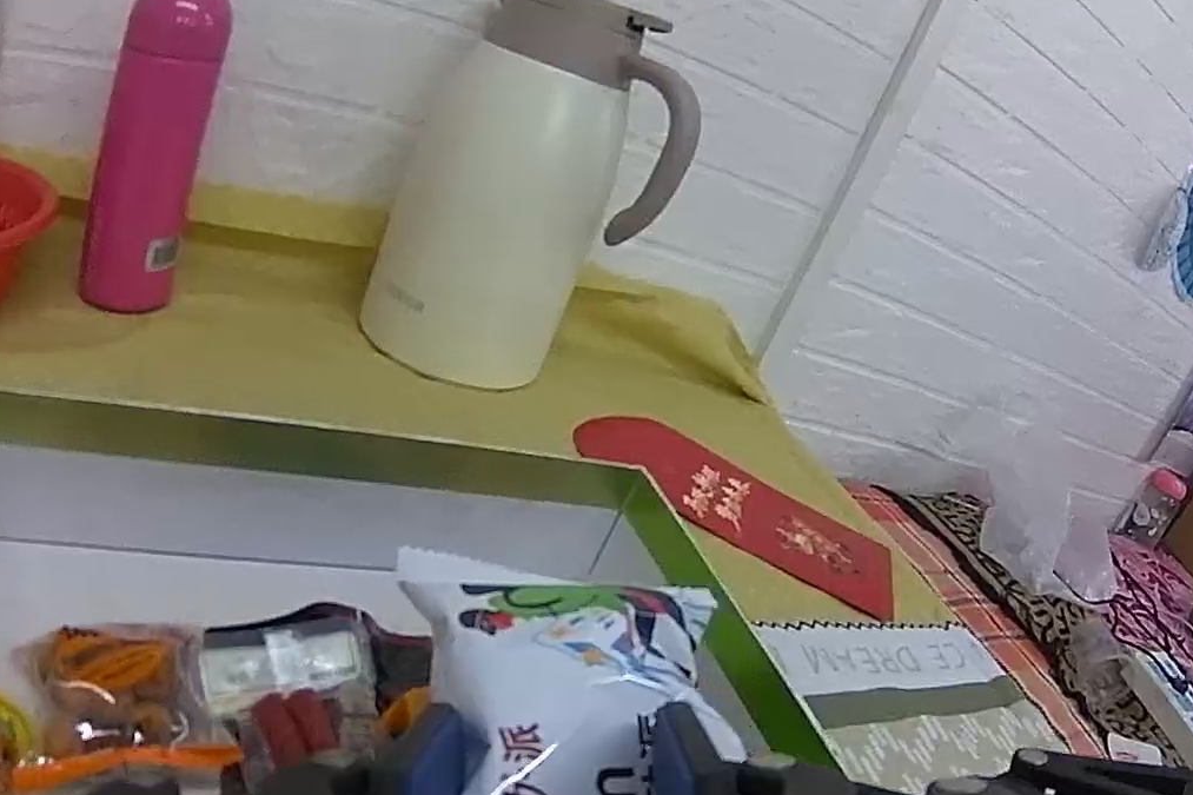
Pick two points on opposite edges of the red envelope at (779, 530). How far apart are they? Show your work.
Physical size ~ 22.9 cm
Edge pixels: (584, 422), (893, 593)
Apparent size = sqrt((893 - 584)**2 + (593 - 422)**2) = 353 px
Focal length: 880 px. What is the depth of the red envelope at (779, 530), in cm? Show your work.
Depth = focal length * physical size / apparent size = 880 * 22.9 / 353 = 57.1 cm
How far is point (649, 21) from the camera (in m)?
0.45
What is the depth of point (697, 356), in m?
0.72
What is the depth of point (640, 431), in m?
0.58
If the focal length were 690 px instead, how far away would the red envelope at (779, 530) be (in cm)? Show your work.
Depth = focal length * physical size / apparent size = 690 * 22.9 / 353 = 44.8 cm
